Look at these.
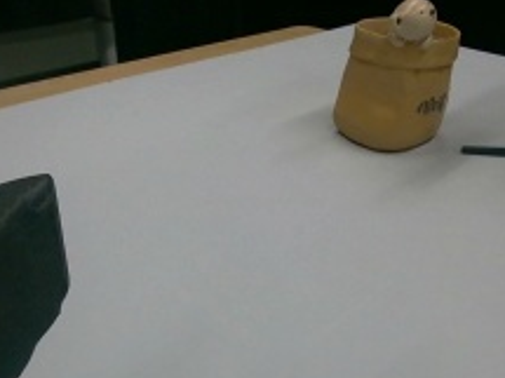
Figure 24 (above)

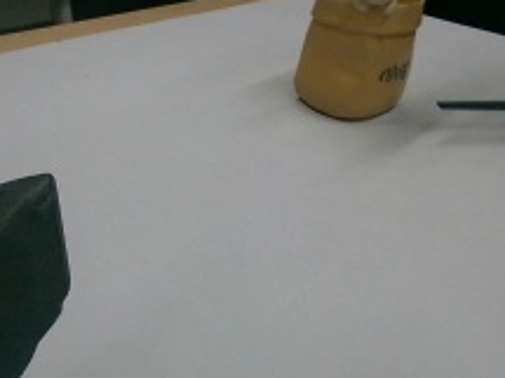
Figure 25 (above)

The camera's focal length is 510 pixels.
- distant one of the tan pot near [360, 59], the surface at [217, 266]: the tan pot near [360, 59]
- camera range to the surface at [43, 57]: 16.3 inches
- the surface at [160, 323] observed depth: 7.7 inches
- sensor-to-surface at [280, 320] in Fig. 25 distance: 7.9 inches
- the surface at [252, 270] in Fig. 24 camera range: 9.8 inches
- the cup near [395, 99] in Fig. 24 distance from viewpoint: 13.8 inches
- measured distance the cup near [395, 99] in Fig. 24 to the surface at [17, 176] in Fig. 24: 9.9 inches
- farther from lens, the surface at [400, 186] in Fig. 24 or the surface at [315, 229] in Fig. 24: the surface at [400, 186] in Fig. 24
